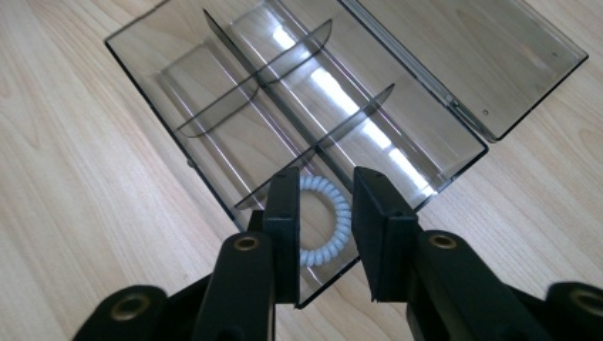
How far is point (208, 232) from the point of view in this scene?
0.637 feet

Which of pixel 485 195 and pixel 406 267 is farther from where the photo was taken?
pixel 485 195

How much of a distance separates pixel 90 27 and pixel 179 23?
0.068 m

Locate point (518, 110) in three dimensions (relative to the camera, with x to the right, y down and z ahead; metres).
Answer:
(0.146, -0.041, 0.205)

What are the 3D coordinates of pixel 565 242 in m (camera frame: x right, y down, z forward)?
(0.161, 0.043, 0.186)

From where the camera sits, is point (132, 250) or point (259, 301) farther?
point (132, 250)

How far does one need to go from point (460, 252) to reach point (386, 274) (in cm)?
2.0

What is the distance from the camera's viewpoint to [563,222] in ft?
0.619

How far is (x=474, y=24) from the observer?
0.219 metres

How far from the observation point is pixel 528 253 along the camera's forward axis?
0.608ft

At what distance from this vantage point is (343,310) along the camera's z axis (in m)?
0.182

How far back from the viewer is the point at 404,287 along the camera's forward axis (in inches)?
3.12

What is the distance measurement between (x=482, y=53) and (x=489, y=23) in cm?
2.5

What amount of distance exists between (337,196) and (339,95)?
7.0 cm

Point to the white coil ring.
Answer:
(329, 219)

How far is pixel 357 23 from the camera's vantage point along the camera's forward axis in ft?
0.711

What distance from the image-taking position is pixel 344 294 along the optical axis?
184mm

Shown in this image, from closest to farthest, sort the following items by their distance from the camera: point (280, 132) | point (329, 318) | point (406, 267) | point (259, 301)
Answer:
point (259, 301) < point (406, 267) < point (329, 318) < point (280, 132)
